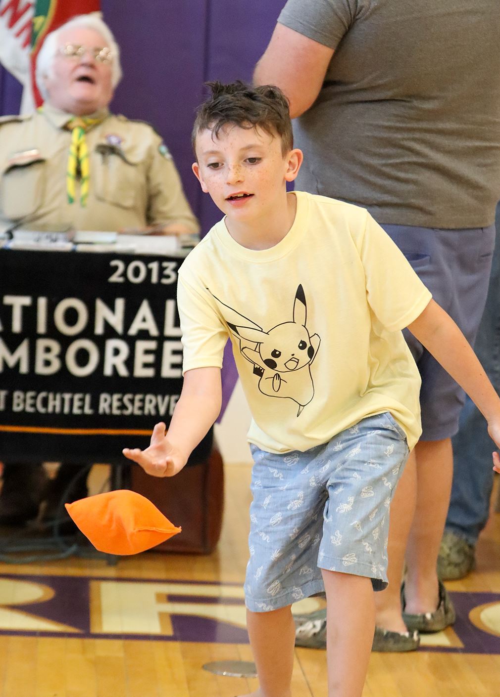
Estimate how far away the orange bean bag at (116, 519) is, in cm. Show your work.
Opposite edges: (78, 527), (180, 527)
Actual size: about 17.0 cm
Apparent size = 180 - 78 = 102 px
Focal length: about 2760 px
Distance from the camera = focal length * actual size / apparent size = 2760 * 17.0 / 102 = 460.0 cm
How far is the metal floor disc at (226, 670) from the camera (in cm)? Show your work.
Opposite edges: (202, 667), (256, 670)
Actual size: about 9.9 cm
Apparent size = sqrt((256 - 202)^2 + (670 - 667)^2) = 54 px
Distance from the camera = focal length * actual size / apparent size = 2760 * 9.9 / 54 = 506.0 cm
